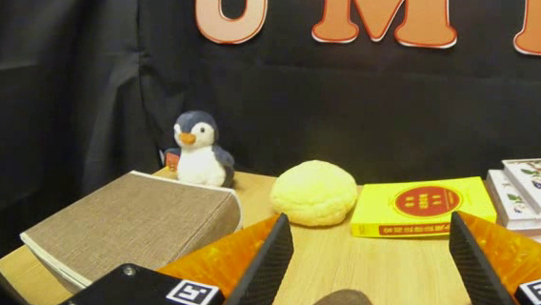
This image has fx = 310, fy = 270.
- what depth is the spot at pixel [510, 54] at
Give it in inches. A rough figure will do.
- Roughly 21 in from the viewpoint.
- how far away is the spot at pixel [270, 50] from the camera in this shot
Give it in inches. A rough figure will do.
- 31 in.
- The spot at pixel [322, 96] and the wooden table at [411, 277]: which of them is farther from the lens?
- The more distant is the spot at pixel [322, 96].
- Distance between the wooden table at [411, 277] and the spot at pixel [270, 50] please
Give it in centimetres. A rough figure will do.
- About 68 cm.
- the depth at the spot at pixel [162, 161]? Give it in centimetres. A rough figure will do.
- 112 cm.
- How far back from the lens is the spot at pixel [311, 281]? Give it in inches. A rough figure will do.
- About 18 in from the camera.
